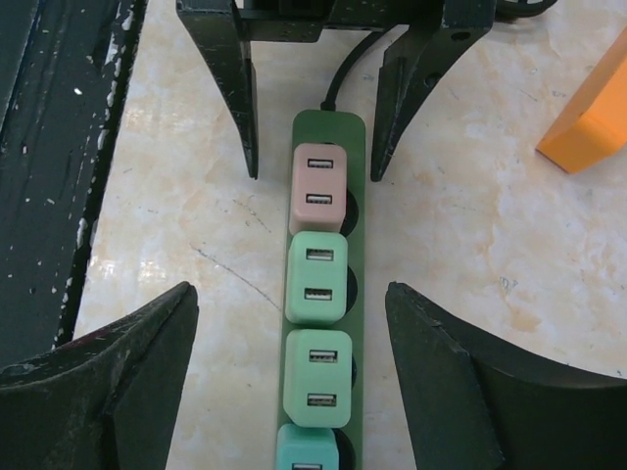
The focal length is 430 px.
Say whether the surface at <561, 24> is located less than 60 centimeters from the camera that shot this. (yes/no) yes
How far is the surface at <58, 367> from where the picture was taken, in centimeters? 7.6
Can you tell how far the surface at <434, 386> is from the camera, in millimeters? 99
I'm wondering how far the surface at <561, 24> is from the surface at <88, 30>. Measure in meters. 0.358
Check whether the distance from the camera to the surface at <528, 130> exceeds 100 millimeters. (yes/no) yes
